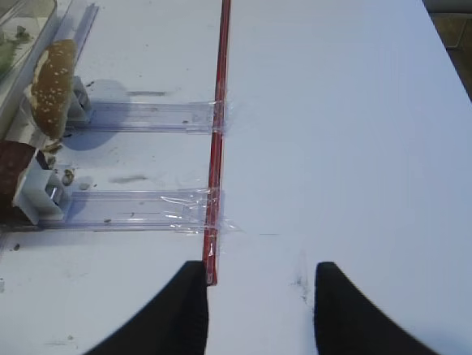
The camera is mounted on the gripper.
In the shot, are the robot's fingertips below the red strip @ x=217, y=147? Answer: Yes
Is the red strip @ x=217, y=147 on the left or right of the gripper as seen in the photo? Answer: Left
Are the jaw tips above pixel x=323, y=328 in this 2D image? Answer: Yes
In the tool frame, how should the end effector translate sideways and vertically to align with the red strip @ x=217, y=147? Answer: Left: 40 millimeters; down: 33 millimeters
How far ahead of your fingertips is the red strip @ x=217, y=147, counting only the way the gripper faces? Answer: Approximately 264 millimeters
